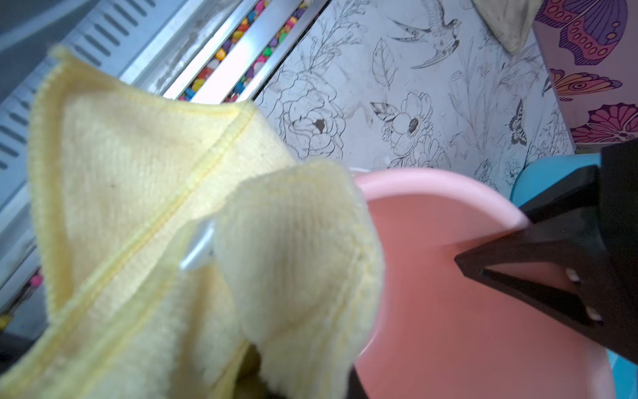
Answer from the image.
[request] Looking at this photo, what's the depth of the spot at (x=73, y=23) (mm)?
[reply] approx. 175 millimetres
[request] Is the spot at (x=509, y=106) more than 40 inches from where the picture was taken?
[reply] no
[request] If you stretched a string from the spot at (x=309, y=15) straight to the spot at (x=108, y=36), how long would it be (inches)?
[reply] approx. 8 inches
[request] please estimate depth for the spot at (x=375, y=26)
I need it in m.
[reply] approx. 0.29 metres
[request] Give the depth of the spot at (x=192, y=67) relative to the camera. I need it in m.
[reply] approx. 0.21 metres
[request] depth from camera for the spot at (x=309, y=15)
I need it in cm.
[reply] approx. 25 centimetres
